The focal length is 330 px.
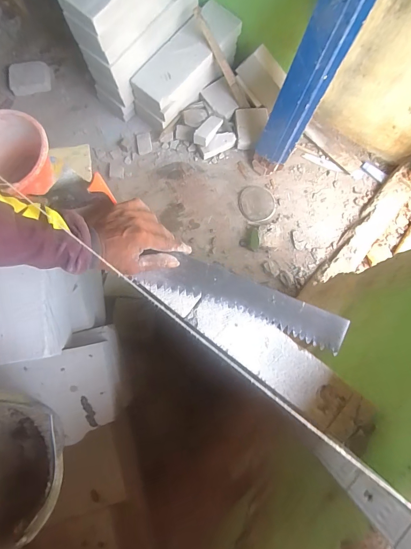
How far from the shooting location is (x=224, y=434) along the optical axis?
129.6cm

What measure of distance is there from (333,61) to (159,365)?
149.8 centimetres

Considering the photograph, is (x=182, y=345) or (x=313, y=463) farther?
(x=182, y=345)

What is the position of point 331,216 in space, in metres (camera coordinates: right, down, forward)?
(0.720, -0.335, 1.871)

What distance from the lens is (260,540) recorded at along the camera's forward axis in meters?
0.545

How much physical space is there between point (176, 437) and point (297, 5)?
208.8 cm

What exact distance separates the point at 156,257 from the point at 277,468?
1.636ft

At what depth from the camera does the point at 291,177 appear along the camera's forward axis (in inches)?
74.84

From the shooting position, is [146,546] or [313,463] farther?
[146,546]

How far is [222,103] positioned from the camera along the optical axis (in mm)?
1900

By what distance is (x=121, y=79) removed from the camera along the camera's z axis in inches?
62.47

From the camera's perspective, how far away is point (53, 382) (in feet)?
2.444

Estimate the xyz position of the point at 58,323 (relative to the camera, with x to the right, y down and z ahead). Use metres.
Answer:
(-0.324, 0.108, 0.745)

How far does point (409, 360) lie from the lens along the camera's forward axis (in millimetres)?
527

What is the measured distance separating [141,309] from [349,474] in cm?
138.0

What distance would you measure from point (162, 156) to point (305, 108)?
32.93 inches

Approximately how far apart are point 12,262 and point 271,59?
1729mm

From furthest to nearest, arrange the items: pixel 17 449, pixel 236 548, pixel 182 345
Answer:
pixel 182 345, pixel 17 449, pixel 236 548

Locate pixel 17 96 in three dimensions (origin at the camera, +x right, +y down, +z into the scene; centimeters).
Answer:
(-115.3, -109.3, 202.8)

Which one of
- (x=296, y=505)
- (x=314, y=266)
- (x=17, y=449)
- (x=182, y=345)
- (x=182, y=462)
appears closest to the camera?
(x=296, y=505)

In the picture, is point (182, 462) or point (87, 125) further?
point (87, 125)

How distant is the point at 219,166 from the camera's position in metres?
1.922

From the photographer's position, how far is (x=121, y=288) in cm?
175.1
